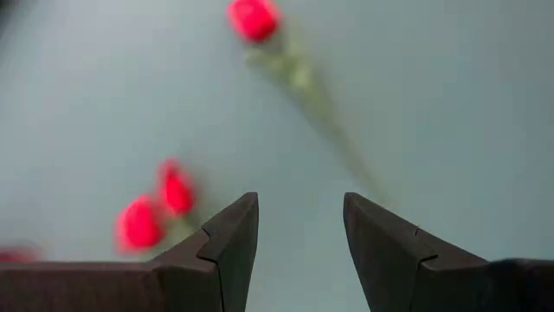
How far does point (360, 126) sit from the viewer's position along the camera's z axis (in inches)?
10.28

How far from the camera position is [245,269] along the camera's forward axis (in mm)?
81

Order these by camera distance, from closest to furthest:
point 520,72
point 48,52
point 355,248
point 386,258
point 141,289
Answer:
point 141,289 < point 386,258 < point 355,248 < point 520,72 < point 48,52

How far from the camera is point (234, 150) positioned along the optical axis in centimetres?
27.0

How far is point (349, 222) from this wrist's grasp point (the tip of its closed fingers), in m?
0.02

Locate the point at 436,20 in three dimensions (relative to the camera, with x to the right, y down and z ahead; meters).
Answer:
(0.145, -0.126, 0.254)

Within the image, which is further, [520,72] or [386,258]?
[520,72]

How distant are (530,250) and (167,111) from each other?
36.2 centimetres

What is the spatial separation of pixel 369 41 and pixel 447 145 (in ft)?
0.40

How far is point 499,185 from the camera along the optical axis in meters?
0.25

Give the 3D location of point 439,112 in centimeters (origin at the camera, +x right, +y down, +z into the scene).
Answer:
(14.7, -4.2, 25.6)

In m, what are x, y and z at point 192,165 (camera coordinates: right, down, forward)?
(-0.084, 0.007, 0.273)

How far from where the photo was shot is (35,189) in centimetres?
28.6

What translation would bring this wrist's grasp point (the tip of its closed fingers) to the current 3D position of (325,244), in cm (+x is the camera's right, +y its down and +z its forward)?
(3.4, 6.3, 15.5)

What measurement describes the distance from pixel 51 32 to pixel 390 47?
0.34 m

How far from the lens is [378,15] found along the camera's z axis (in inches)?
10.17

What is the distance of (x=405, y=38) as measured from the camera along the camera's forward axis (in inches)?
10.11

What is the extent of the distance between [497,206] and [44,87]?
0.46m

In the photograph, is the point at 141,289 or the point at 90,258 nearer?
the point at 141,289

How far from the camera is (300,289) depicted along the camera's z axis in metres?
0.27

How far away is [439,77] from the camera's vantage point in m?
0.26

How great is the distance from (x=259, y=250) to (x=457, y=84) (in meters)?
0.24

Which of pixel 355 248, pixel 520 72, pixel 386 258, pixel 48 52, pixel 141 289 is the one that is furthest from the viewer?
pixel 48 52

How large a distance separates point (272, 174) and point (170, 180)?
100 mm

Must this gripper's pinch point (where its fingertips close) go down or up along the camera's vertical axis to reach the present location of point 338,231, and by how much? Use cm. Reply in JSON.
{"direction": "down", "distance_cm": 5.0}

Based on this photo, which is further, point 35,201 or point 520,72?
point 35,201

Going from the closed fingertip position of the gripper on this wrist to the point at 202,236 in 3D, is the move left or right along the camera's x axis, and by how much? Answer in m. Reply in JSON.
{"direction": "left", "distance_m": 0.029}
